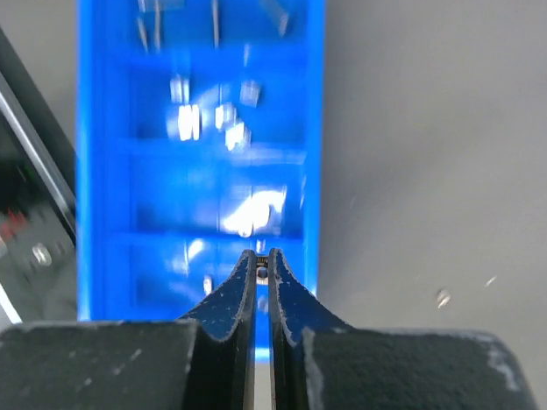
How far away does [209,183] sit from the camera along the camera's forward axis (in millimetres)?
352

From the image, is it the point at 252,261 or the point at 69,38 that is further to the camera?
the point at 69,38

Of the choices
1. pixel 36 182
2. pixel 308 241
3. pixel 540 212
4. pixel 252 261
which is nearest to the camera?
pixel 252 261

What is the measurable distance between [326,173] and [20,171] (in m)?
0.322

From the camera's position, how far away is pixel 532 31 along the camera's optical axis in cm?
32.0

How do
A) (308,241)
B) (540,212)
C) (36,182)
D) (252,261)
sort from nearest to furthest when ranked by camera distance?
1. (252,261)
2. (308,241)
3. (540,212)
4. (36,182)

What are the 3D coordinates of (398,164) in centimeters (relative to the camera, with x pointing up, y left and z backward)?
(4.0, -12.3, -33.7)

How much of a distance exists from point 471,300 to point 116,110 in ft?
1.276

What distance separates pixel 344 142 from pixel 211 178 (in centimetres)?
13.9

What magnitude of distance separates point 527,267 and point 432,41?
0.778 ft

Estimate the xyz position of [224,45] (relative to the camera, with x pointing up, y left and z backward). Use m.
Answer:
(0.160, 0.049, -0.344)

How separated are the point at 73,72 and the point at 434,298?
17.50 inches

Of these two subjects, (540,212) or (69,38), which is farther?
(69,38)

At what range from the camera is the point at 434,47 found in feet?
1.079

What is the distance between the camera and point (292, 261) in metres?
0.344

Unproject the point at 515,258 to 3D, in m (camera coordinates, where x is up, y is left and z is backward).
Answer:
(-0.052, -0.235, -0.330)

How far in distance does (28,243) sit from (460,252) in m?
0.454

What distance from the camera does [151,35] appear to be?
34.8 centimetres

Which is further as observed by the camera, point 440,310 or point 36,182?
point 36,182

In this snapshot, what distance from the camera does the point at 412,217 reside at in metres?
0.338

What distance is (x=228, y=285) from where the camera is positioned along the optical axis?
0.099 meters

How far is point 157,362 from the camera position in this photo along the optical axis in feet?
0.102

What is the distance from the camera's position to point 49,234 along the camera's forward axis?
0.368 m
